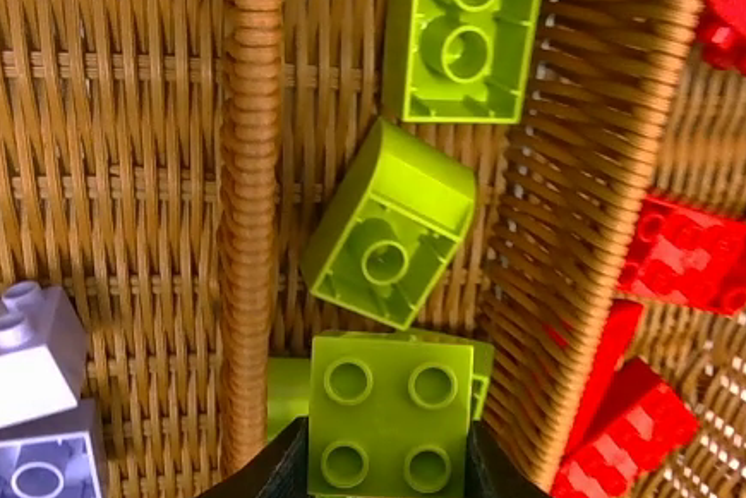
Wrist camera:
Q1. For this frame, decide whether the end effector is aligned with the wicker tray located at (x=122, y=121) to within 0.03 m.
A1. no

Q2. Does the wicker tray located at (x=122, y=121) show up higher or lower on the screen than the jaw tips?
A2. higher

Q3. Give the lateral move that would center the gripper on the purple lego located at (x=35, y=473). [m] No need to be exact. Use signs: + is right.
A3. -0.10

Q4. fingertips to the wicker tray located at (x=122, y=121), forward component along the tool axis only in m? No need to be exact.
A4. 0.07

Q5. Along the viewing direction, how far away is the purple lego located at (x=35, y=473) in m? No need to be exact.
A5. 0.19

